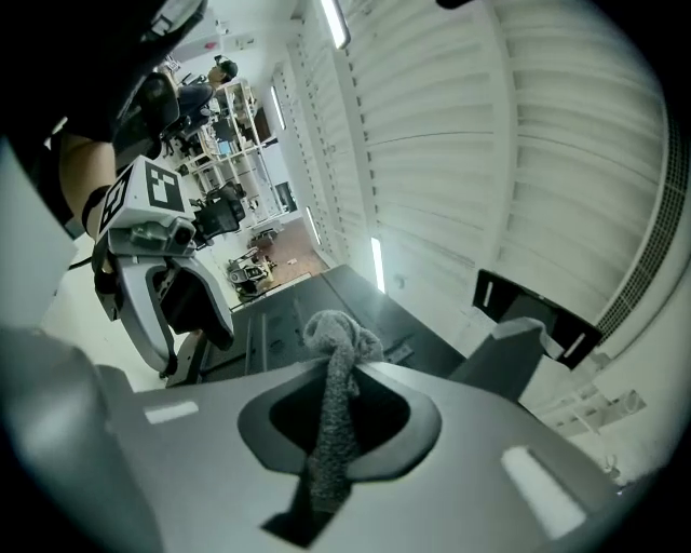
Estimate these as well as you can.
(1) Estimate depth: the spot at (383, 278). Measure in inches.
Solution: About 85.5 in.
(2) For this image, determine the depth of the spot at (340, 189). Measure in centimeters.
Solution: About 304.5 cm.
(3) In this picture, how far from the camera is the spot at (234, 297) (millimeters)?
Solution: About 3074 mm.
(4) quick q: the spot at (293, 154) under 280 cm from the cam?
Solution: No.
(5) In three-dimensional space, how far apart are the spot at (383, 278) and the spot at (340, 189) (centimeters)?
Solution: About 207.0 cm.
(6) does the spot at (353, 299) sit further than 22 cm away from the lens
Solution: Yes.
